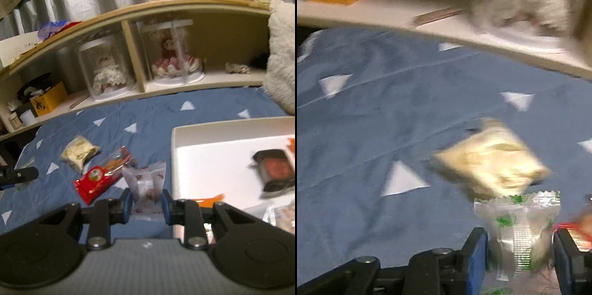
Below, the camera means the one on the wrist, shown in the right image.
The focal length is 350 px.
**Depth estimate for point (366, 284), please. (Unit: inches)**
approximately 3.4 inches

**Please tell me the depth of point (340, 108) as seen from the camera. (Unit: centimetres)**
approximately 36.3 centimetres

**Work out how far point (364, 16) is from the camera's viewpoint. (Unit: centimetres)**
approximately 53.5 centimetres

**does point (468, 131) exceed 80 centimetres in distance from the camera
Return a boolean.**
false

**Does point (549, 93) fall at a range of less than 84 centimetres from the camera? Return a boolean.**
true

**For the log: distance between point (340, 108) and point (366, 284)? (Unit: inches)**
approximately 11.9 inches

